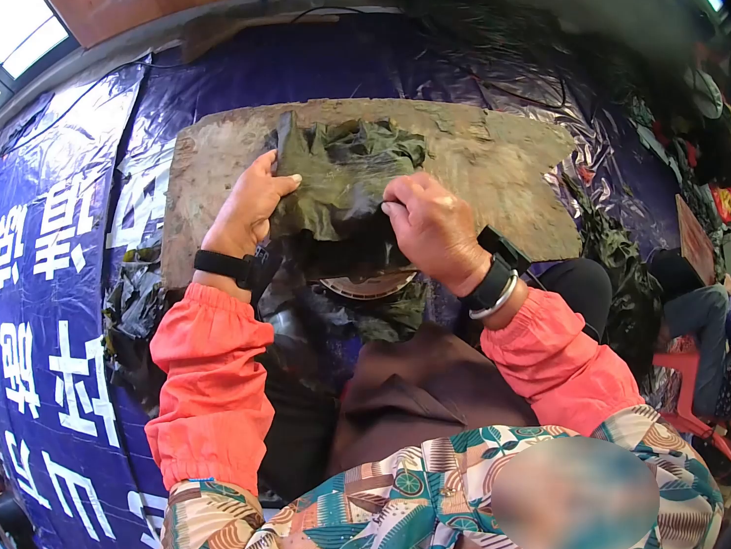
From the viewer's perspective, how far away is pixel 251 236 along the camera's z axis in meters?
0.304

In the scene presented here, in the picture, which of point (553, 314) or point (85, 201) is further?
point (85, 201)

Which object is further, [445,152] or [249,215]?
[445,152]

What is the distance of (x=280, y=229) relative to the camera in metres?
0.332

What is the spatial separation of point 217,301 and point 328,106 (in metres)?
0.360

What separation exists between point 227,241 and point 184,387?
15.0 cm

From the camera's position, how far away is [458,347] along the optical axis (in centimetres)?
44.2

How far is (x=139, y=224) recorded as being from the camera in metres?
0.772

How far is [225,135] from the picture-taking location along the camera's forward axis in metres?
0.409

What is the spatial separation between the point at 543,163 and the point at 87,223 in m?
1.373

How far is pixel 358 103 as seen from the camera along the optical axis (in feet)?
1.474

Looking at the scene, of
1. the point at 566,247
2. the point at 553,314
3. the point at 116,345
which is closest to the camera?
the point at 553,314

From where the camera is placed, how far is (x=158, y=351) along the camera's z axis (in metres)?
0.243

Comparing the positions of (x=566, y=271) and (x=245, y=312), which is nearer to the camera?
(x=245, y=312)

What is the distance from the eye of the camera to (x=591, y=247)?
0.857 metres

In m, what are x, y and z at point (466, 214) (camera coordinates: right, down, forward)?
(0.103, -0.061, 0.292)

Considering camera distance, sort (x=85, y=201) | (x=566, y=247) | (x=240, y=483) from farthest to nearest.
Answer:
1. (x=85, y=201)
2. (x=566, y=247)
3. (x=240, y=483)

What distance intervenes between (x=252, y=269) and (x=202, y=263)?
0.182 feet

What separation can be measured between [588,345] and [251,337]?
1.172ft

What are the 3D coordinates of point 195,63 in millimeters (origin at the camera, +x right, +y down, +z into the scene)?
(-695, -881, 877)

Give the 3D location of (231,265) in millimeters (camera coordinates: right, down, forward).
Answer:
(-136, -9, 284)

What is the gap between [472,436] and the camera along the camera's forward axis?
23.2 cm

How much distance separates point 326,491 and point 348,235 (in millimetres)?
289
